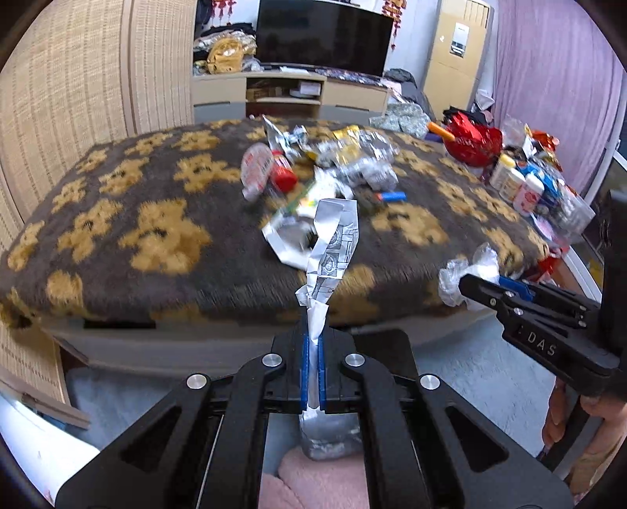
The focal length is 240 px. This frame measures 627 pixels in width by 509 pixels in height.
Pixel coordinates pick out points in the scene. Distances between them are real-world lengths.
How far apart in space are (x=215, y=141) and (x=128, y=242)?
30.8 centimetres

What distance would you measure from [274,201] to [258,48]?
177.9 cm

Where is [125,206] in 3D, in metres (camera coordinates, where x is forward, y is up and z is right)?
(0.266, 0.066, -0.271)

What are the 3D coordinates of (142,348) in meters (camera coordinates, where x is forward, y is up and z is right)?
(0.325, -0.172, -0.306)

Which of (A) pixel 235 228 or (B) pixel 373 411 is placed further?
(A) pixel 235 228

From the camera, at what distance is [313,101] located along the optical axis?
1.422 meters

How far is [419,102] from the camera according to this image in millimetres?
1573

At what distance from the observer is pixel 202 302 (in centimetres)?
20.4

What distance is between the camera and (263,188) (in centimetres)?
29.5

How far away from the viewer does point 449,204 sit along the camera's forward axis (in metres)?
0.371

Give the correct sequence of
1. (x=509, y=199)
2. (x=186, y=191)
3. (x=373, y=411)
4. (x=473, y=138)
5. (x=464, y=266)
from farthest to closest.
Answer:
(x=473, y=138) > (x=509, y=199) > (x=186, y=191) > (x=464, y=266) > (x=373, y=411)

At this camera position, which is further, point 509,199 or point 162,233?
point 509,199

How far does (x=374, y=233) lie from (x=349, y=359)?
0.225 m

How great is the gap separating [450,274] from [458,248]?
0.149 meters

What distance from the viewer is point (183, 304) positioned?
0.200 metres

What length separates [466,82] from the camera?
51.47 inches

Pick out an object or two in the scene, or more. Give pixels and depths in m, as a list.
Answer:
- crumpled white printed paper wrapper (333, 243): 0.134 m
- bear-patterned table (118, 219): 0.246 m
- bag (463, 274): 0.166 m

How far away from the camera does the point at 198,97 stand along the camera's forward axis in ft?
3.962
